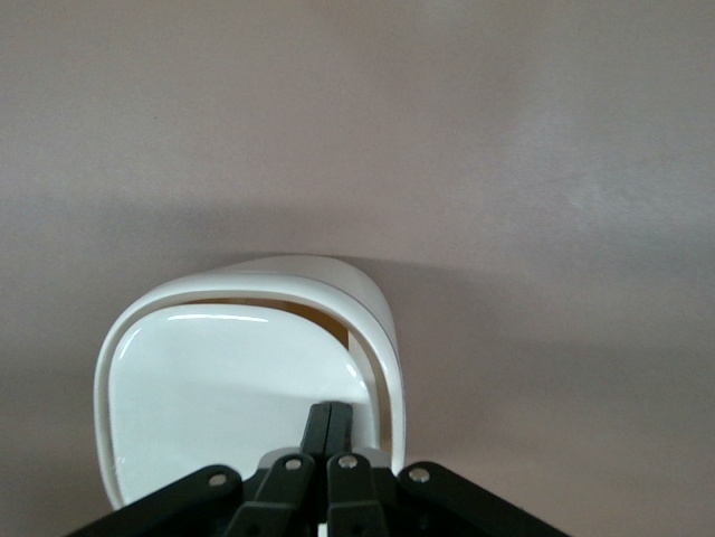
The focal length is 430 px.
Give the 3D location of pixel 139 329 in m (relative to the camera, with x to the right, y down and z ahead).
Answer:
(-0.088, 0.024, 0.168)

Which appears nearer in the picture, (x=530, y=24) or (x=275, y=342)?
(x=275, y=342)

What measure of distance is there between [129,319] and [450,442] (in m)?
0.238

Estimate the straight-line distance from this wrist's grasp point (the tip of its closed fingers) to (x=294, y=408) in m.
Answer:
0.020

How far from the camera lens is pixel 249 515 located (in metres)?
0.081

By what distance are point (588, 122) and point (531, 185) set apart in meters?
0.053

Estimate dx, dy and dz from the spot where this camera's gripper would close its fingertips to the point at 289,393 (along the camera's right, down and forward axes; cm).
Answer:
(-1.8, -0.6, 1.1)

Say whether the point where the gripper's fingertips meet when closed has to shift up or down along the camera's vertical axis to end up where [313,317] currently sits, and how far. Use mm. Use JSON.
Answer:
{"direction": "up", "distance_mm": 35}

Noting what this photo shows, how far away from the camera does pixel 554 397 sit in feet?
0.998

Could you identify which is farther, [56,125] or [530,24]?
[56,125]

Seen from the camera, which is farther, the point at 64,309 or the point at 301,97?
the point at 64,309

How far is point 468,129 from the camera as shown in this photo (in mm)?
284

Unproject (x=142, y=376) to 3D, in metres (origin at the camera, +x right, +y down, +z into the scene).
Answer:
(-0.089, 0.043, 0.172)

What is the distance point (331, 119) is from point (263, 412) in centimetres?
19.9

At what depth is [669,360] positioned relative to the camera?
295 millimetres

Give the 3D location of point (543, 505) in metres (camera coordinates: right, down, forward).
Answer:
(0.134, 0.175, 0.316)

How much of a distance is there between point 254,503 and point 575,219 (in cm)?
27.2

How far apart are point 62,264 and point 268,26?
0.229 metres

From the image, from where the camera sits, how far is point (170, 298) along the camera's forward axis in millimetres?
170

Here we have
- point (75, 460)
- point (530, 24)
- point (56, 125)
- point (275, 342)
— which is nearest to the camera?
point (275, 342)

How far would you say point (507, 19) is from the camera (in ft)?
0.895

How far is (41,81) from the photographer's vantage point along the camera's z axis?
0.300 metres

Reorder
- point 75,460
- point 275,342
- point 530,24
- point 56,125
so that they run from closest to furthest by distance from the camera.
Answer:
point 275,342 < point 530,24 < point 56,125 < point 75,460

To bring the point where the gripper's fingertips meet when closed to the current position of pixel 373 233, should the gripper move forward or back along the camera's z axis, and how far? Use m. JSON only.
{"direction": "forward", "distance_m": 0.143}

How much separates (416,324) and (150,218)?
20.5cm

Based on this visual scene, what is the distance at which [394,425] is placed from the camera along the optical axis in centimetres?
17.0

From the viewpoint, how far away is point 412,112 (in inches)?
11.22
